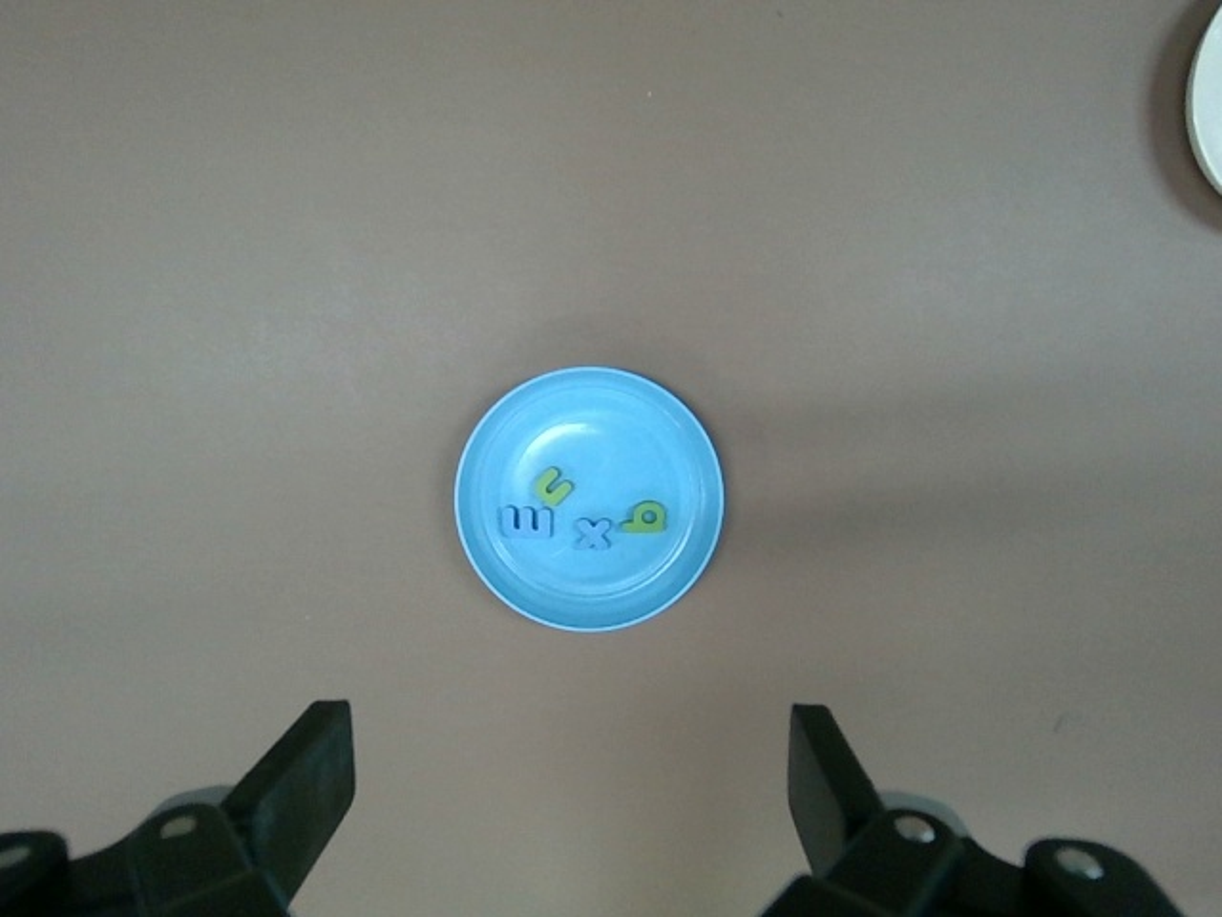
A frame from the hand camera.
<question>Give me the width of the blue plate, please.</question>
<answer>around 20.1 cm</answer>
<question>Tell me the distance between the camera and the blue plate.</question>
<answer>around 56.2 cm</answer>
